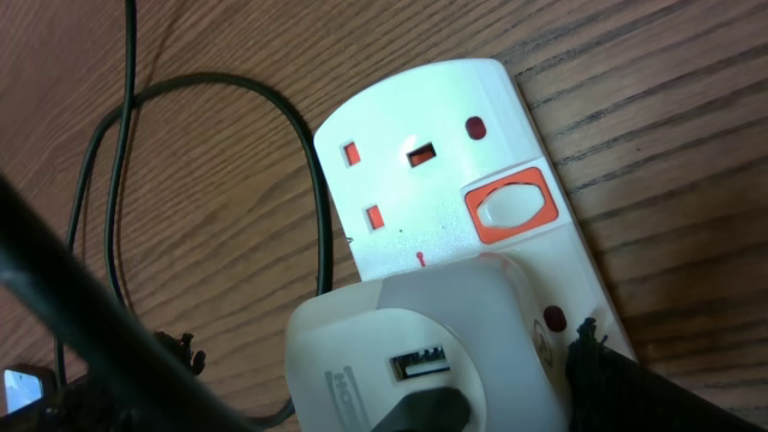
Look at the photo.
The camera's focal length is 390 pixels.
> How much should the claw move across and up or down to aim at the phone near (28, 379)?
Left by 27.5 cm, down by 17.1 cm
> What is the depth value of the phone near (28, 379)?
30.0 cm
